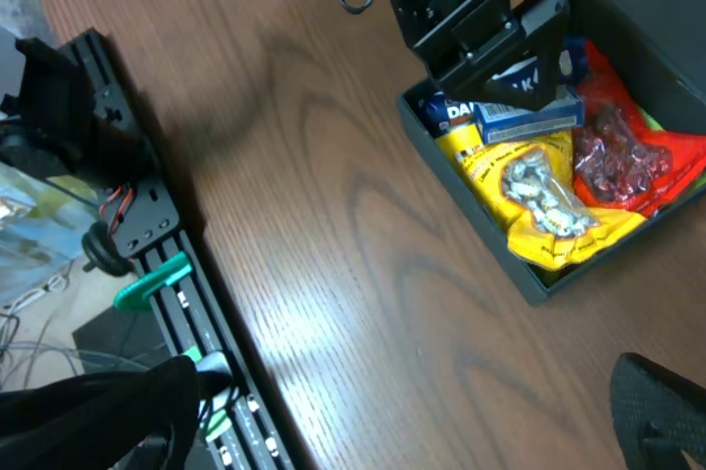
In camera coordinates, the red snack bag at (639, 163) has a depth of thirty-two centimetres.
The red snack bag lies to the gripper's right.
